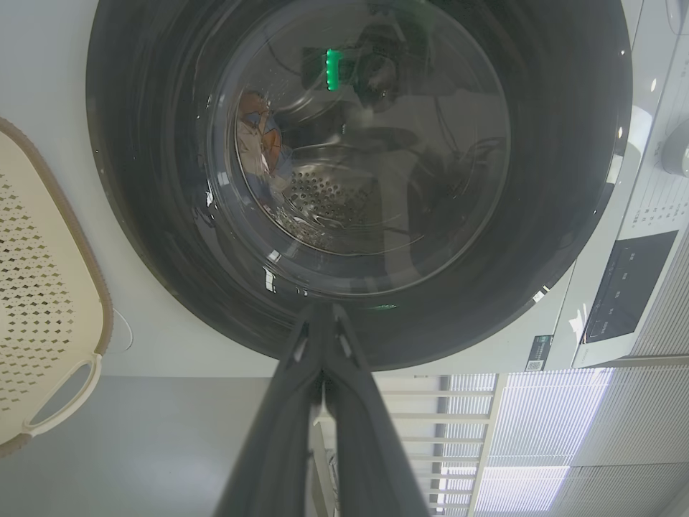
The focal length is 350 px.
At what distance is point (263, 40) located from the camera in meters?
0.313

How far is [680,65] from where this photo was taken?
29.9 cm

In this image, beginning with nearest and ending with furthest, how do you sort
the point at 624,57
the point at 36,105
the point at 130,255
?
1. the point at 624,57
2. the point at 36,105
3. the point at 130,255

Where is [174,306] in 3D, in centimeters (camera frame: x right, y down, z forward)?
(-22.0, 6.4, 44.4)

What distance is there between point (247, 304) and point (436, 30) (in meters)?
0.326

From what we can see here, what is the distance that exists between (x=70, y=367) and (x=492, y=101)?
1.725ft

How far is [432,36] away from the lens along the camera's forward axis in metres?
0.309

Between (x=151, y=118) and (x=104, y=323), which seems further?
(x=104, y=323)

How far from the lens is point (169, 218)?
0.351m

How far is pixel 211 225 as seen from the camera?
1.214 feet

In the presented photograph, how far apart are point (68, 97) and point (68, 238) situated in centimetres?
15.5

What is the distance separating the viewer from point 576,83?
27.8cm

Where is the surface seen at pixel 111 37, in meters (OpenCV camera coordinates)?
(-0.184, -0.175, 0.271)

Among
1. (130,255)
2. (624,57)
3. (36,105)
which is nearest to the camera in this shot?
(624,57)

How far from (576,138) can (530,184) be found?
50 millimetres

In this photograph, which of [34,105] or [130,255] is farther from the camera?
[130,255]

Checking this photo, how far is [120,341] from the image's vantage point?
47.8 centimetres

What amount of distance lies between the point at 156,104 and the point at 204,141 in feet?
0.173

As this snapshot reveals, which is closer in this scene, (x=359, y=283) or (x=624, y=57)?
(x=624, y=57)

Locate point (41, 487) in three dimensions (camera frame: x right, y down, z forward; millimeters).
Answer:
(-421, 319, 437)

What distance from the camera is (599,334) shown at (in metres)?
0.437

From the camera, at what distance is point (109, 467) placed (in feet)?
1.844

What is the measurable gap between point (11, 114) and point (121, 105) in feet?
0.472
